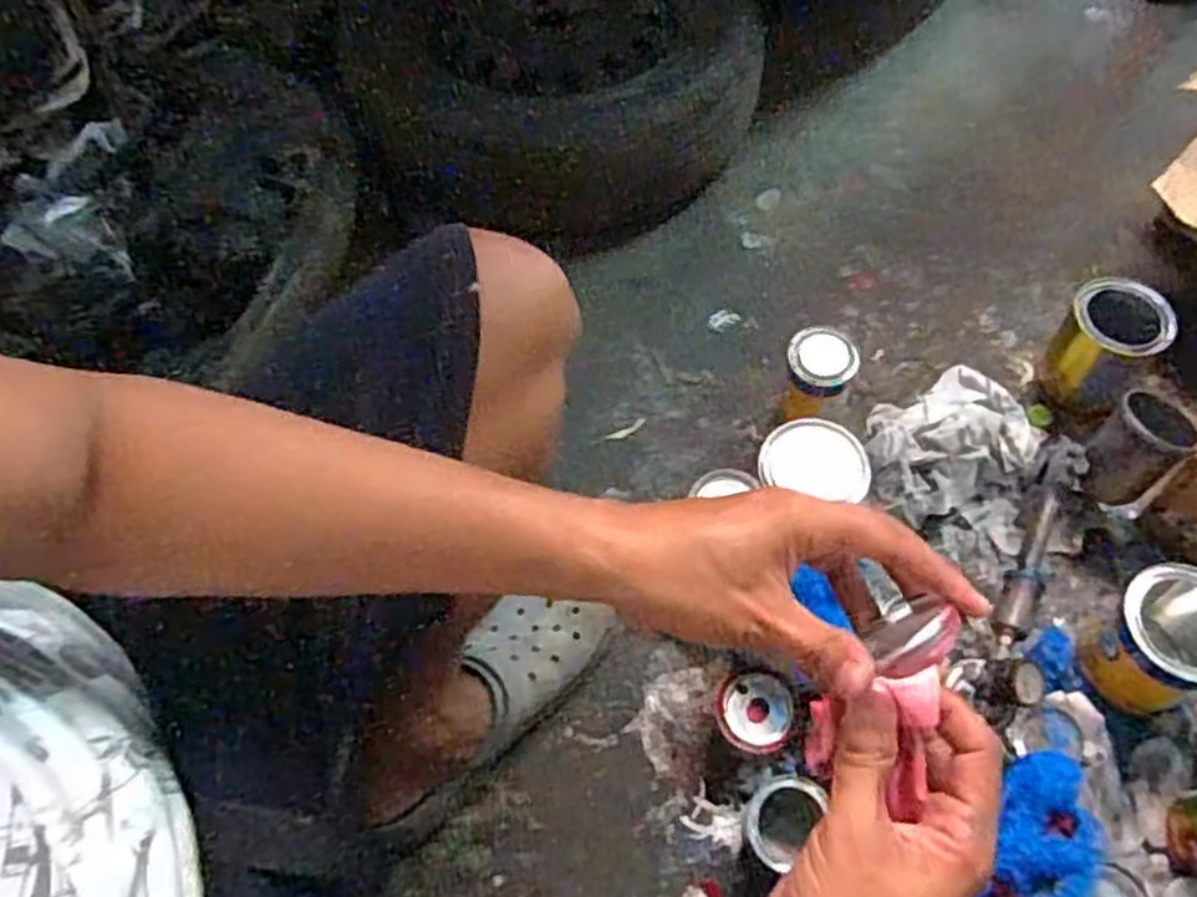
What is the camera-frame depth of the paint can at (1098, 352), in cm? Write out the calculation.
Edges: (1149, 286), (1058, 422)
True size across the view ≈ 18.8 cm
Apparent size = sqrt((1149 - 1058)^2 + (422 - 286)^2) = 164 px
Focal length ≈ 880 px
Depth = focal length * true size / apparent size = 880 * 18.8 / 164 = 100.9 cm
